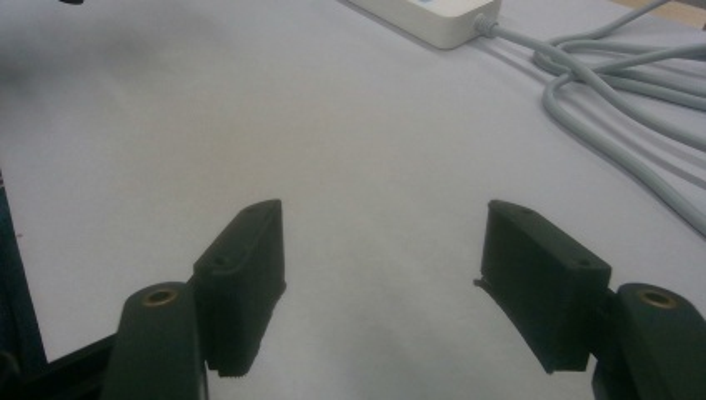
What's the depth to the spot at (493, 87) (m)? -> 0.277 m.
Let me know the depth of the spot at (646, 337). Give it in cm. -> Looks like 5.6 cm.
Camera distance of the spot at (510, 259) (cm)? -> Estimated at 8.7 cm.
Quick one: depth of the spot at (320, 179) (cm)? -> It's 22.8 cm away.
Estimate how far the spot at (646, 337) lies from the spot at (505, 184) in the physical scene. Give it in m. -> I get 0.174 m.
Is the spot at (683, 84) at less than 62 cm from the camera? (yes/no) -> yes
